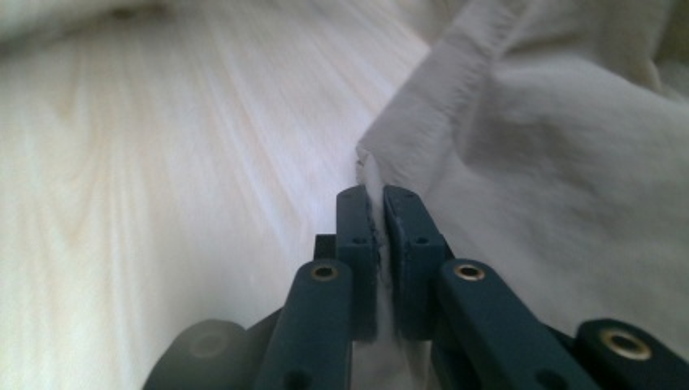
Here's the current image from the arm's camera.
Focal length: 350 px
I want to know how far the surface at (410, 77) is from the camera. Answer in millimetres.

156 millimetres.

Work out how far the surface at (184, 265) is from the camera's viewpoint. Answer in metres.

0.116 metres.

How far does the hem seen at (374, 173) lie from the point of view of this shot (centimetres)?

11.5 centimetres.

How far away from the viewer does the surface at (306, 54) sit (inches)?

6.8 inches.

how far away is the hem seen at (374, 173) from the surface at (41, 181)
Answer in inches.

5.3 inches.

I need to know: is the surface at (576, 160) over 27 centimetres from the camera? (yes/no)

No.

